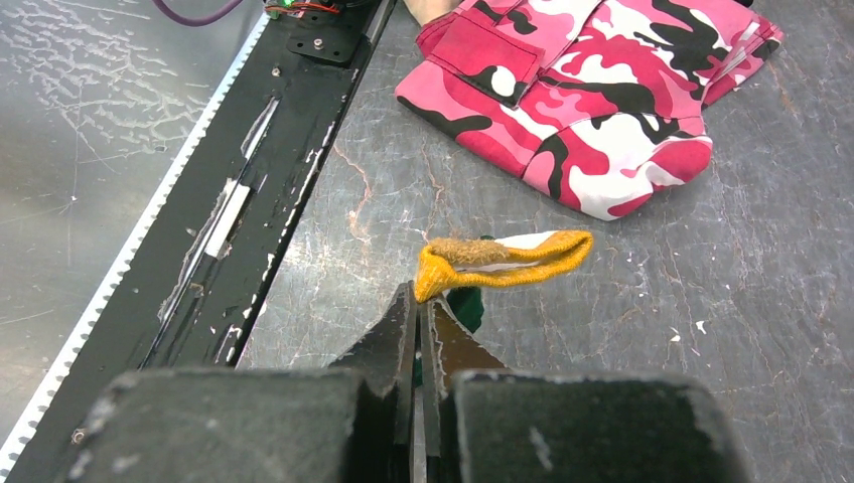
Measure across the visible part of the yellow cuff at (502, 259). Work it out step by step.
Physical size ~ 1.5 cm
Opposite edges: (499, 239), (507, 286)
Size in pixels = sqrt((507 - 499)**2 + (286 - 239)**2) = 48 px
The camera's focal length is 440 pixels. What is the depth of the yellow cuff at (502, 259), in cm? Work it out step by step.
Depth = focal length * physical size / size in pixels = 440 * 1.5 / 48 = 13.8 cm
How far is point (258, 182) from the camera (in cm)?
39.6
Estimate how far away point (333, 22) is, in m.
0.460
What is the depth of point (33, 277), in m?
0.357
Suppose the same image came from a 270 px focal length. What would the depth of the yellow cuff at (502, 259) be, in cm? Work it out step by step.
Depth = focal length * physical size / size in pixels = 270 * 1.5 / 48 = 8.4 cm
